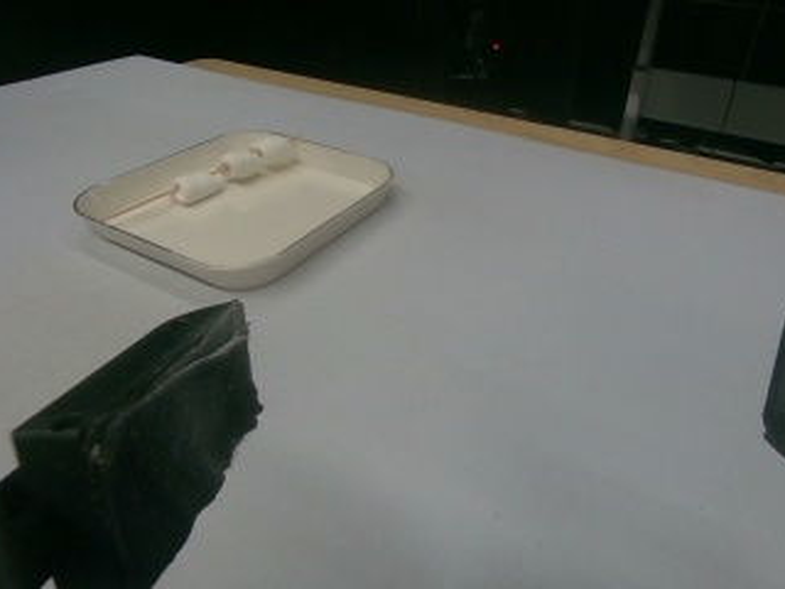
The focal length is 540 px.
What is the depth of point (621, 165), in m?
0.41
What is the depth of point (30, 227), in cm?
32.0
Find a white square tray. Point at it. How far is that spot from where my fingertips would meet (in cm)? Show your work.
Where the fingertips would meet: pixel (495, 325), depth ≈ 11.2 cm
White square tray: pixel (234, 239), depth ≈ 31.2 cm
Forward = object depth - fingertip depth = 31.2 - 11.2 = 20.0 cm
Right of the fingertips ≈ -13.7 cm
Down from the fingertips ≈ -3.9 cm
Total distance = sqrt(forward^2 + right^2 + down^2) = sqrt(20.0^2 + (-13.7)^2 + (-3.9)^2) = 24.6 cm
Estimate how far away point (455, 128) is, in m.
0.47
